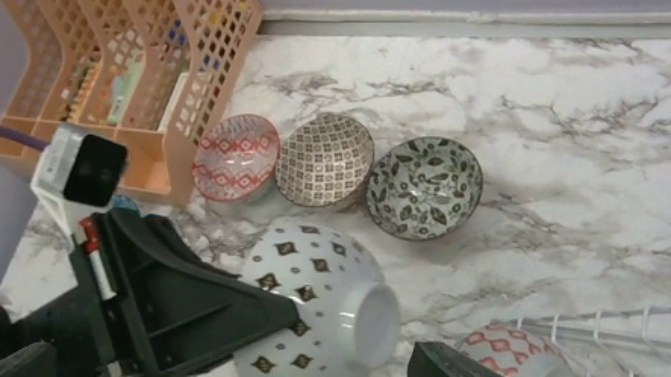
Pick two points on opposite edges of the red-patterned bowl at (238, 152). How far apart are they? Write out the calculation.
Real span: about 11.3 cm
Opposite edges: (225, 202), (247, 114)
Span in pixels = sqrt((247 - 225)^2 + (202 - 114)^2) = 91 px
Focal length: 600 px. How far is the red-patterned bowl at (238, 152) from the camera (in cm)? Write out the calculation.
Distance from the camera = focal length * real span / span in pixels = 600 * 11.3 / 91 = 74.5 cm
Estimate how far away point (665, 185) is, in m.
0.559
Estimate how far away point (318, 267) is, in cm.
32.3
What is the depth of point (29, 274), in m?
0.888
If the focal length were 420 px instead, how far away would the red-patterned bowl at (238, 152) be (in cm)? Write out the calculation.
Distance from the camera = focal length * real span / span in pixels = 420 * 11.3 / 91 = 52.2 cm
